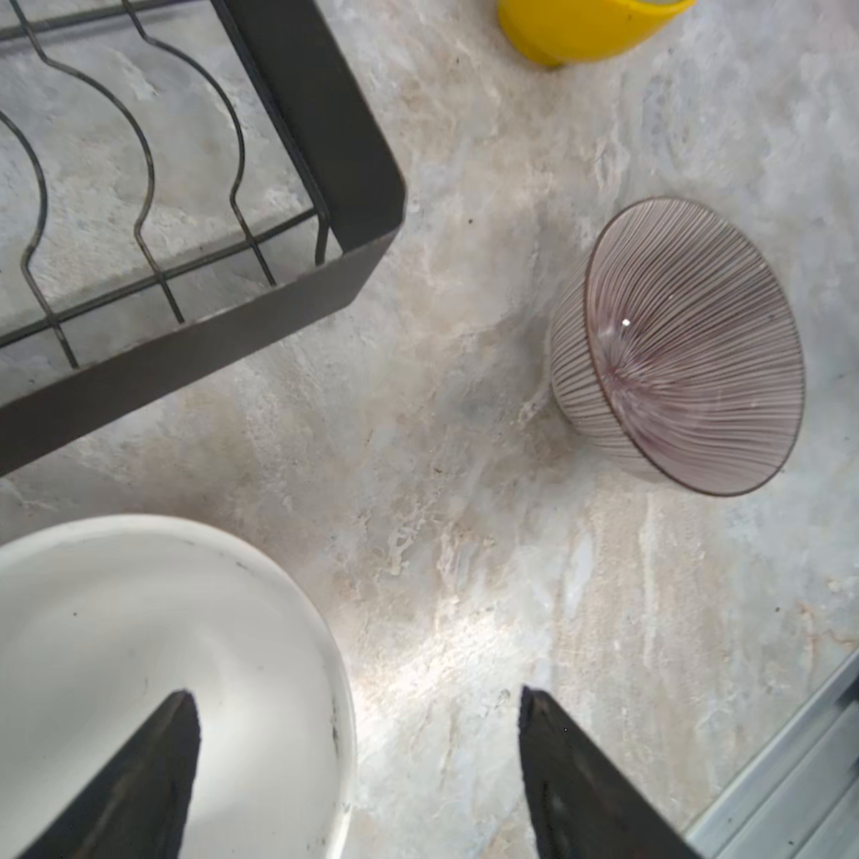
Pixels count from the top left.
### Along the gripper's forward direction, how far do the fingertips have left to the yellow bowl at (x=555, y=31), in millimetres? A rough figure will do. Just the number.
217

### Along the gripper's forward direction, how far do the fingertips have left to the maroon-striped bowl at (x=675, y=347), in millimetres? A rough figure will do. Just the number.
162

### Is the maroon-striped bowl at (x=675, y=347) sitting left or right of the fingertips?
right

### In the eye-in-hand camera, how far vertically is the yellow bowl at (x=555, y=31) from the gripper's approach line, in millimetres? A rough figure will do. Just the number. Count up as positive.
145

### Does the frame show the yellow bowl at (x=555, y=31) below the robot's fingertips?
no

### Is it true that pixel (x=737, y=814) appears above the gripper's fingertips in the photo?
no

